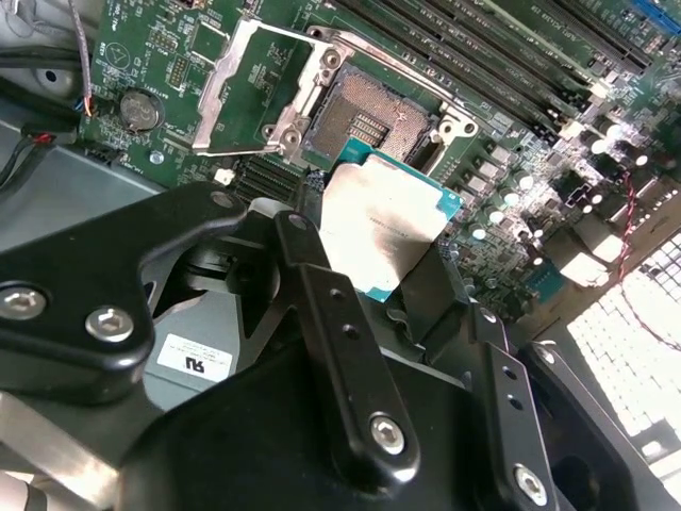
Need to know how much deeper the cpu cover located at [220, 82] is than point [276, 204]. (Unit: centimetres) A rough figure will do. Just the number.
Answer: 4
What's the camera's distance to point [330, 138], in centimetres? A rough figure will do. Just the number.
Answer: 23
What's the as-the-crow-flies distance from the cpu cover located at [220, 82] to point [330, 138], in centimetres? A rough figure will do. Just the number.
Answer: 8
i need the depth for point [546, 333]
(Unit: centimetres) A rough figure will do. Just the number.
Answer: 27
